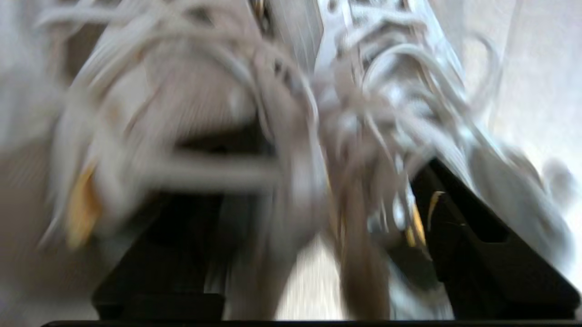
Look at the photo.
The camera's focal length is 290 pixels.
estimated 3D distance, the point at x=458, y=17 to the point at x=479, y=77 (centimetres): 4.5
lens-to-point at x=502, y=49 distance (centimetres): 19.9
the point at x=479, y=96 z-depth (centimetres): 21.0
